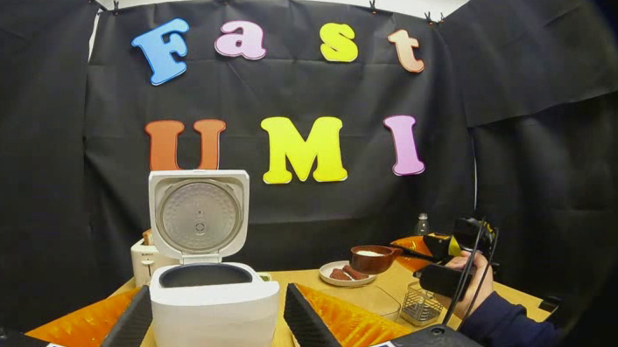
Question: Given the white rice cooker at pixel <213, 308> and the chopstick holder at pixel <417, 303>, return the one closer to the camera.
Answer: white rice cooker

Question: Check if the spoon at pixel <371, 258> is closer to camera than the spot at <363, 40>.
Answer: yes

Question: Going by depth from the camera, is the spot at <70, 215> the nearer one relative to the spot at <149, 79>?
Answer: yes

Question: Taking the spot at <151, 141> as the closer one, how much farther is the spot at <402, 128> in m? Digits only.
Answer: 0.282

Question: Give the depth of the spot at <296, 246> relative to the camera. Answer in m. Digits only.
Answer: 1.094

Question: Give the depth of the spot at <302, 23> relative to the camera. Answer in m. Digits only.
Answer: 1.178

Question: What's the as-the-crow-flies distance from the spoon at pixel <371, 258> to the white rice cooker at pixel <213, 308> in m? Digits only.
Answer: 0.287

